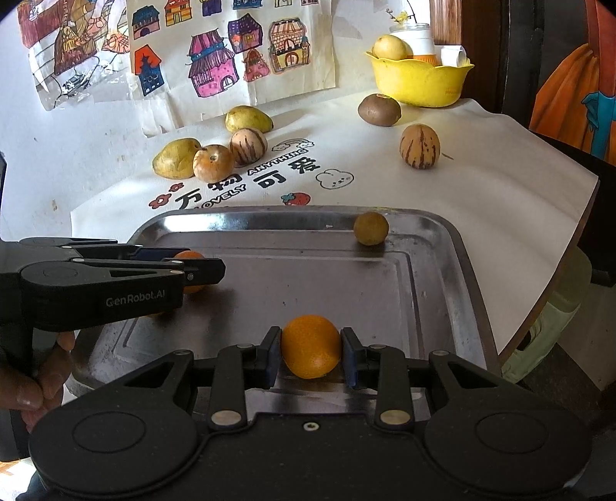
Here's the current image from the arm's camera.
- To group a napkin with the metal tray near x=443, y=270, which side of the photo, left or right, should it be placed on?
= right
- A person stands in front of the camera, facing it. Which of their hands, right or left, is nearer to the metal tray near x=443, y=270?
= left
